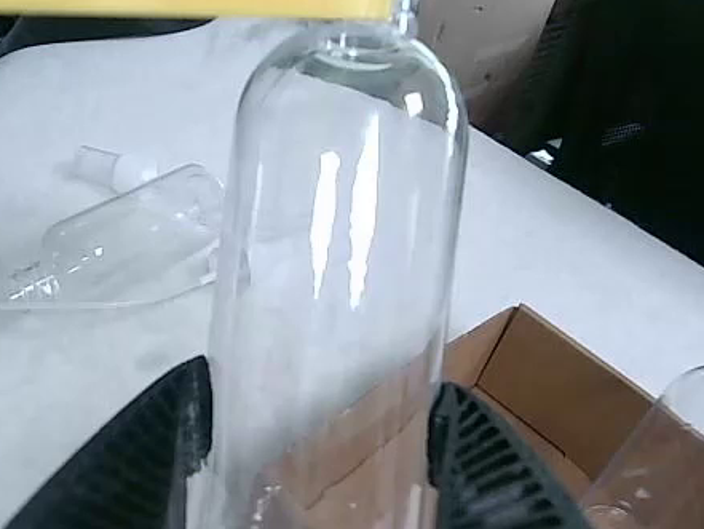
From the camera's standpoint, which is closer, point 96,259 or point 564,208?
point 96,259

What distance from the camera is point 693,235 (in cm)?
68.6

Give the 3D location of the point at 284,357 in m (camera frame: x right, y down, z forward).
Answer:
(-0.012, 0.017, 0.128)

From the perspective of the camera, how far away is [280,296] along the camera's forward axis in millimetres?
127

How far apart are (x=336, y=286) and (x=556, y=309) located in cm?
32.5

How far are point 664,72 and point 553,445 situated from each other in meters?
0.433

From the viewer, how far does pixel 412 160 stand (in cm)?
12.7

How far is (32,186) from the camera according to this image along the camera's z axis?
15.06 inches

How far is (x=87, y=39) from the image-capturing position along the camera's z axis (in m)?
0.528

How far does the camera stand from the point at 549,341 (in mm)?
324

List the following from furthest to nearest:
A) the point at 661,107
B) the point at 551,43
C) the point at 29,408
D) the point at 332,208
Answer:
the point at 551,43
the point at 661,107
the point at 29,408
the point at 332,208

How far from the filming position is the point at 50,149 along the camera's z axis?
41.1 centimetres

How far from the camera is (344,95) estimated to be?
124mm

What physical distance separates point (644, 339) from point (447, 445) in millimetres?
348

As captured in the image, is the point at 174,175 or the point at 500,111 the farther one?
the point at 500,111

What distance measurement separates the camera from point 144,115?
1.536 feet

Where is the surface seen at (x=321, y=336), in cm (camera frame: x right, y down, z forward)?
(-0.5, 1.3, 12.7)

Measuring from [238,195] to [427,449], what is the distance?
0.057 meters

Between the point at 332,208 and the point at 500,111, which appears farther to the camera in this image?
the point at 500,111

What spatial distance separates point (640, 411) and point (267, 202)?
0.236 metres

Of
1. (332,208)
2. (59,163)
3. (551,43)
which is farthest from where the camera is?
(551,43)

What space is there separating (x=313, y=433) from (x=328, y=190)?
0.044 meters

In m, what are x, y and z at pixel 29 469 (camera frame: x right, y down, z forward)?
(-0.118, 0.075, 0.260)
